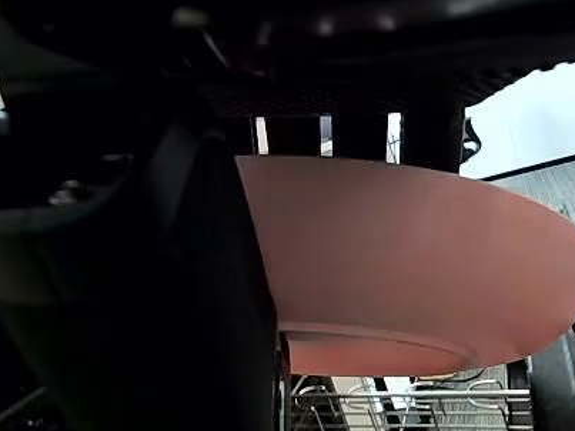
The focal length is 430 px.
From the viewpoint of this shot, is the spot at (418, 266) under 190 mm away? True or false?
True.
Distance between the spot at (534, 267) and the spot at (418, 266) please
Tell me briefly.
Best guess: 26 mm.
How far off is the spot at (306, 300) from whoever took this picture? Tell me briefly.
78 mm, roughly.
Straight-line distance, the spot at (296, 209) to the spot at (243, 361)? Tell me briefly.
Best guess: 27 mm.
Could you tell me how far apart the spot at (544, 273) and the spot at (373, 176) really are? Answer in a sentence.
It comes to 43 mm.
The spot at (534, 267) — depth? Tell me briefly.
83 mm from the camera.
